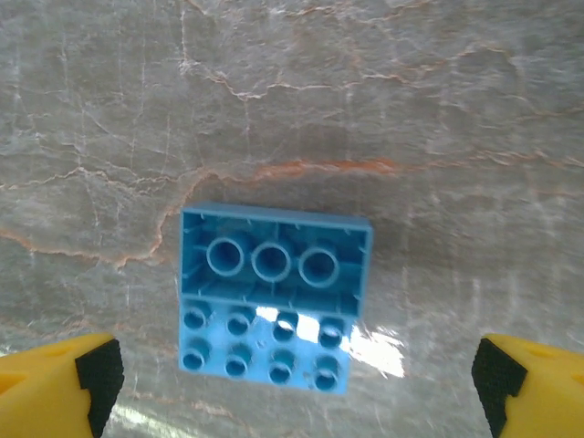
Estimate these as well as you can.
Which object, the spot at pixel column 10, row 265 or the spot at pixel column 443, row 197, has more distance to the camera? the spot at pixel column 10, row 265
What distance separates the spot at pixel column 417, row 171 from the camera? 13.1 cm
Work out how far the spot at pixel column 10, row 265 is from the spot at pixel column 83, row 258. 3.7 cm
Estimate depth: the spot at pixel column 378, row 72. 12.7 cm
The spot at pixel column 311, row 192 is how far from the spot at pixel column 271, row 236? 2.7 cm
